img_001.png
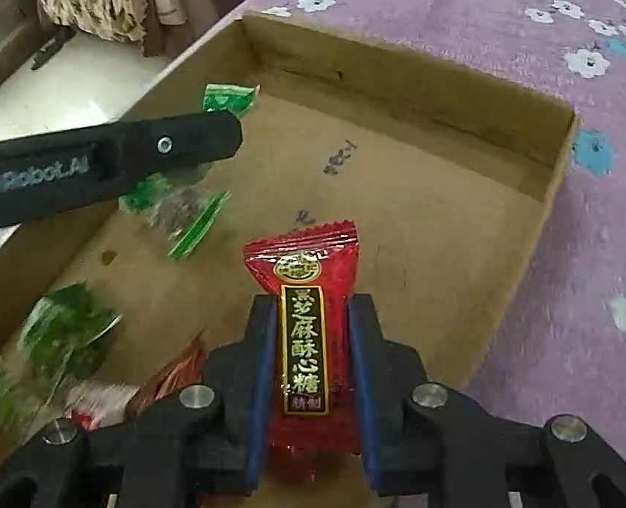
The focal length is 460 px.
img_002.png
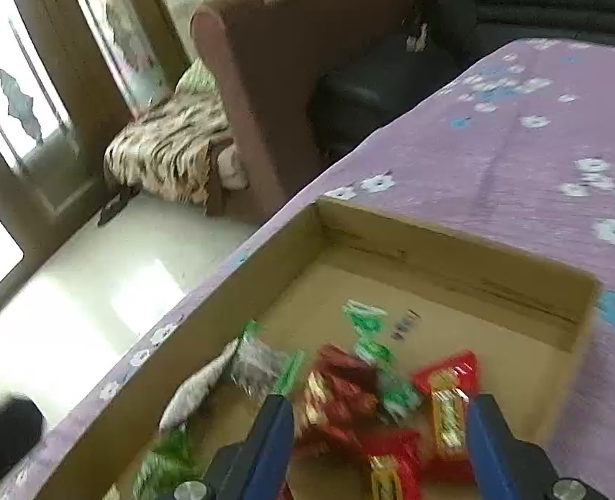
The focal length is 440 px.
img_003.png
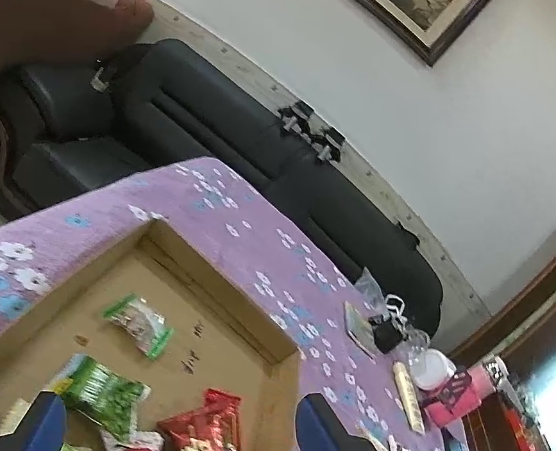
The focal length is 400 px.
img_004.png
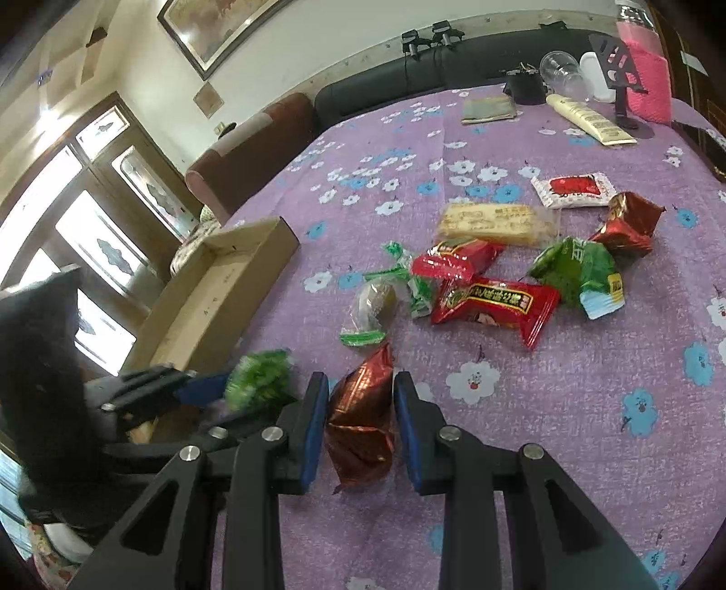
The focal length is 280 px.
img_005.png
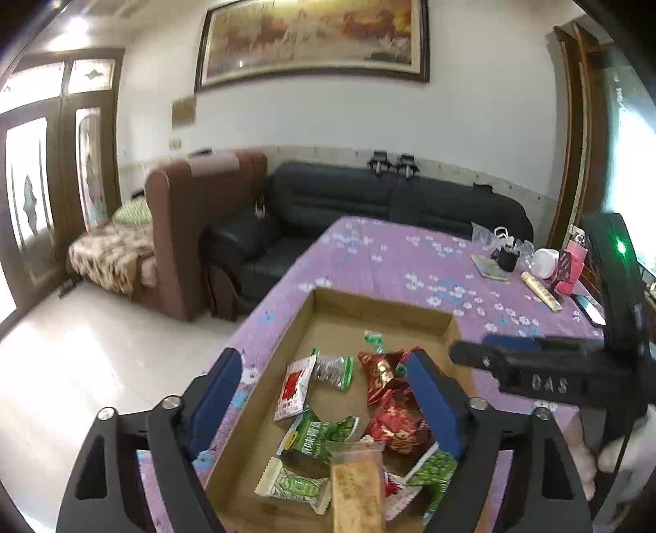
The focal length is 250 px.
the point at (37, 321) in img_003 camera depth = 8 in
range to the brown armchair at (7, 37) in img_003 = 37 in
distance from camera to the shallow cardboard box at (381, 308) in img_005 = 13 in
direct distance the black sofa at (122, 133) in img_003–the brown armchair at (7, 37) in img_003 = 25 in
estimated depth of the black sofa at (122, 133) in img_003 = 59 in
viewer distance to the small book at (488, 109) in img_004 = 12 in
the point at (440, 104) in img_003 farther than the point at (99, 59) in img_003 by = 10 in
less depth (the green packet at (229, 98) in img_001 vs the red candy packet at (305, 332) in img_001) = the red candy packet
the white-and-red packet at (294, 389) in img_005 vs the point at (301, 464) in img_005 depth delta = 2 in
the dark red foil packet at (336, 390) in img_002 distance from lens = 8 in
